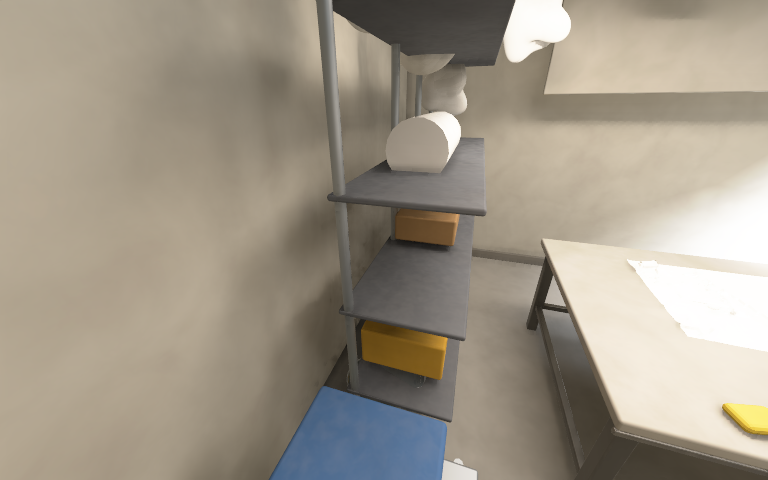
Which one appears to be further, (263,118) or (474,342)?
(474,342)

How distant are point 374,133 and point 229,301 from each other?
5.440 feet

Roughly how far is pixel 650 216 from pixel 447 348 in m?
2.671

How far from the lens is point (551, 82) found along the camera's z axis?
2270 millimetres

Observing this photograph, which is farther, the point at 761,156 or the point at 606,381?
the point at 761,156

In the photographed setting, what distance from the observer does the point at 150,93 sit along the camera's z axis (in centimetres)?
68.2

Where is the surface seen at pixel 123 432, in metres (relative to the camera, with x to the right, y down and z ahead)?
(-0.675, 0.499, 0.723)

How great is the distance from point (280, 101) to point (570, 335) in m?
2.603

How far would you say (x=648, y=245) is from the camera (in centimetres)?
286.1

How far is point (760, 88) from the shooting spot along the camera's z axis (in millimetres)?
1939

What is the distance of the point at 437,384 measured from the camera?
1409 millimetres

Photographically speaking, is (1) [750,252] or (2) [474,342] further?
(1) [750,252]

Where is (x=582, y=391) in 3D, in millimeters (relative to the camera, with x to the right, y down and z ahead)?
(1298, 991, 1823)

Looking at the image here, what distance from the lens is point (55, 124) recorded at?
0.536 metres

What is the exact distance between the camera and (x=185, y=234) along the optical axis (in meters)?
0.814

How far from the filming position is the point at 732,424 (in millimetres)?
876

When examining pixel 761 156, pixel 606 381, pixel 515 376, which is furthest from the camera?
pixel 761 156

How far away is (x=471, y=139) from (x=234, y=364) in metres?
2.200

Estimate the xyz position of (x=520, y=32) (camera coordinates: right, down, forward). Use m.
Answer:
(0.939, -1.427, 1.918)

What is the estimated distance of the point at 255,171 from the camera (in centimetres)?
104.4

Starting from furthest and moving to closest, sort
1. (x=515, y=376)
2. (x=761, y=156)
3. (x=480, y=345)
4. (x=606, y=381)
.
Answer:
1. (x=761, y=156)
2. (x=480, y=345)
3. (x=515, y=376)
4. (x=606, y=381)

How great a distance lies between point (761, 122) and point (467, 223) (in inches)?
102.15

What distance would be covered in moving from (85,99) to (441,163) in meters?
1.065
